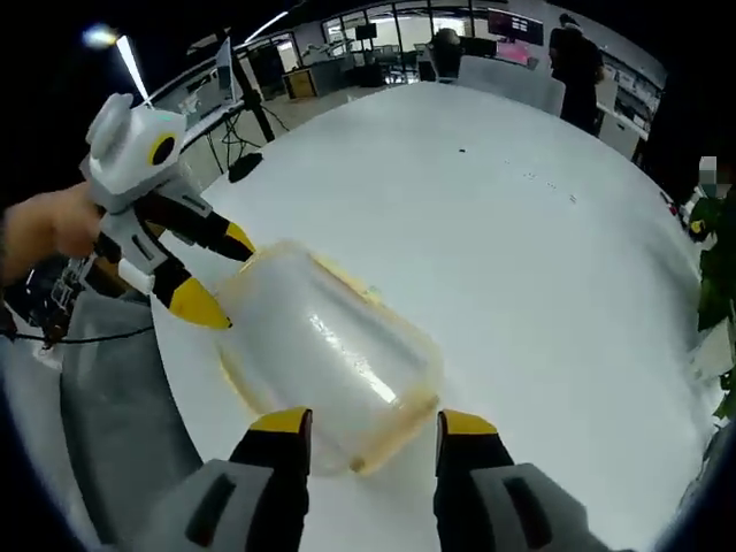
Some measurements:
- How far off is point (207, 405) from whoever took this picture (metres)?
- 0.210m
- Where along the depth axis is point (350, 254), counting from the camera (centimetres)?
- 27.3cm
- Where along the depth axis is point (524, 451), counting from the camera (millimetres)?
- 140mm
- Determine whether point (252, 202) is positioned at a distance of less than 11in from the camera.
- no
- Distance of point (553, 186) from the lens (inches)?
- 11.1in
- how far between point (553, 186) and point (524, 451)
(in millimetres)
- 378mm
